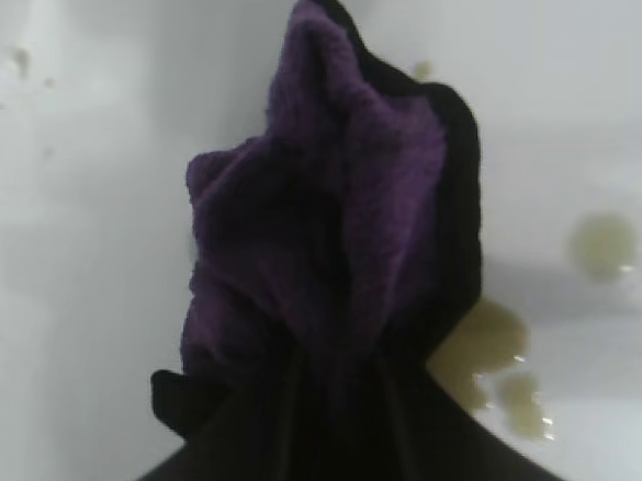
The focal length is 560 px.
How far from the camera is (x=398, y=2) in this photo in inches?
5.74

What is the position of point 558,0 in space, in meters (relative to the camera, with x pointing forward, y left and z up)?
(0.134, -0.057, 0.058)

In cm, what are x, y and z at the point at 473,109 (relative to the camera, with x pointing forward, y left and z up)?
(14.1, -3.8, 3.3)

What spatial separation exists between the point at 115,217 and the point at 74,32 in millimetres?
60

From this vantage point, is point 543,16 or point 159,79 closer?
point 543,16

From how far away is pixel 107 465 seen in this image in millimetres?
181

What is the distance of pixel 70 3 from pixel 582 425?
189 millimetres

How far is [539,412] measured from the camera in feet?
0.460

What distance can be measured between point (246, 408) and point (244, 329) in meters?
0.031

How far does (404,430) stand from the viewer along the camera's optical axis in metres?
0.079

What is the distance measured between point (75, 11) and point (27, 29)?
0.019 metres

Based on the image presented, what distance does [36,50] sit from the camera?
182mm

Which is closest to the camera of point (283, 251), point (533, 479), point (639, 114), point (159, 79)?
point (533, 479)

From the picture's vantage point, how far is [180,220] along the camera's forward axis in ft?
0.553

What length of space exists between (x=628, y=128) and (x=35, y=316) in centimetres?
18.1

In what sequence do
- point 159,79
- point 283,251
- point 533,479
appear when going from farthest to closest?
1. point 159,79
2. point 283,251
3. point 533,479

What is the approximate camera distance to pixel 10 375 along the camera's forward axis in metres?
0.191

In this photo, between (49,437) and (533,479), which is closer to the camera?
(533,479)

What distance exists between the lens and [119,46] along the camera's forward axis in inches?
6.79

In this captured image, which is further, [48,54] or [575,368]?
[48,54]

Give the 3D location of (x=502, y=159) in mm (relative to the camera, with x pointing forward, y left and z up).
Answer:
(139, -45, 20)

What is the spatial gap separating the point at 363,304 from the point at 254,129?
77mm

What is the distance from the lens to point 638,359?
133mm
